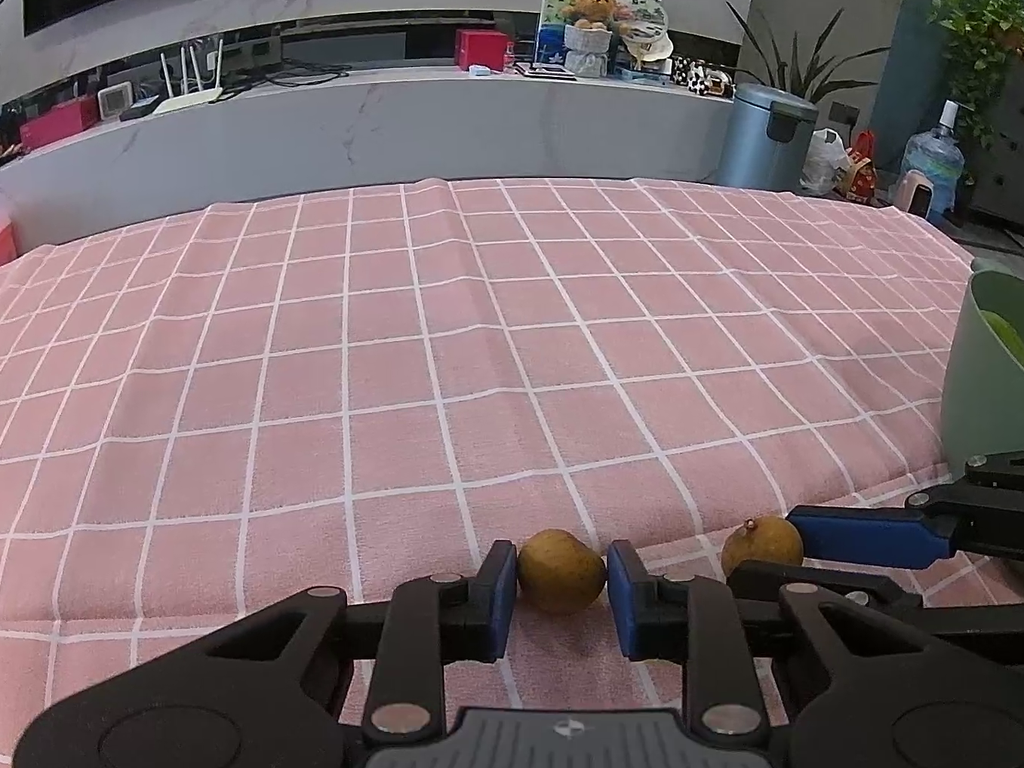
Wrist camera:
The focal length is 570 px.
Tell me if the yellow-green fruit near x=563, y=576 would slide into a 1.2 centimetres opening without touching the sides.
no
